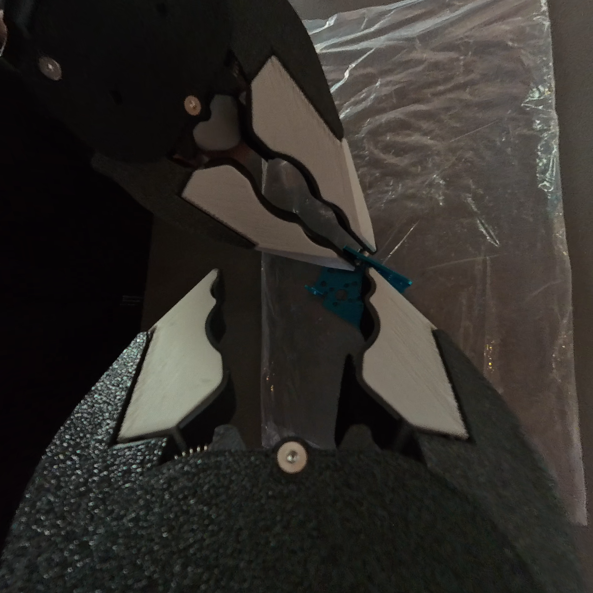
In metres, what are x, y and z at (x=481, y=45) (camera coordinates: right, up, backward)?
(0.114, 0.154, -0.156)

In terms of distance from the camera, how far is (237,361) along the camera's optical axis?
0.595ft

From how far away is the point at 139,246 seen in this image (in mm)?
199

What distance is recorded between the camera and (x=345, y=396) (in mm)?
161

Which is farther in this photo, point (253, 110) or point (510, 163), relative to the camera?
point (510, 163)

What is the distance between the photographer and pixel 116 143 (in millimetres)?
95

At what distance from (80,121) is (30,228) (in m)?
0.090

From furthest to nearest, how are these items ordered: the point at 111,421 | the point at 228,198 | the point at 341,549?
1. the point at 228,198
2. the point at 111,421
3. the point at 341,549

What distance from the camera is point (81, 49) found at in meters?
0.081

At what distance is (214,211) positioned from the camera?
0.118 metres

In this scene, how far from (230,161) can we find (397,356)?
0.342 ft

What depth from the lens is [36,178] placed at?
0.451 ft

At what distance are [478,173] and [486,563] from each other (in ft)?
0.587

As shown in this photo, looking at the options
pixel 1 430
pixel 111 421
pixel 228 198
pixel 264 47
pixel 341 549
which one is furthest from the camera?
pixel 1 430

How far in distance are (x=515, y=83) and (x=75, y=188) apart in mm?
271

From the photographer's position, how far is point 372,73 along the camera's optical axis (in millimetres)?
171

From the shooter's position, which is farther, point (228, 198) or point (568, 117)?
point (568, 117)

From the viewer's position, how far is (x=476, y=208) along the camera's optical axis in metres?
0.151

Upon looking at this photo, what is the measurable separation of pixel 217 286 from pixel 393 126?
15.4 centimetres

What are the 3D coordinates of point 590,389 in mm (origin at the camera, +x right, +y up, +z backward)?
(151, -48, -132)

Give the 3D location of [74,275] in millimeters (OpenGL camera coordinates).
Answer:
(-141, 13, -161)

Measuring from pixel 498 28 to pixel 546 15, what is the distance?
2.4cm

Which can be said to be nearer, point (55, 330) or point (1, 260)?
point (1, 260)
